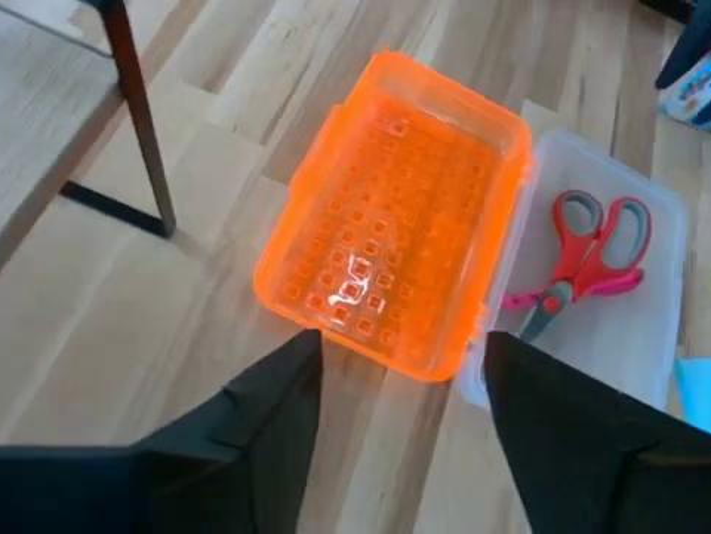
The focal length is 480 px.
How much more must the gripper move forward for its fingers to be level with the red-handled scissors? Roughly is fine. -> 227 millimeters
Is the orange lid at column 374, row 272 less than 130 millimeters away from the gripper tips or not? True or false? -> False
Compute the lateral displacement of the red-handled scissors from the center of the fingertips. Roughly is fine. -> Right: 144 millimeters
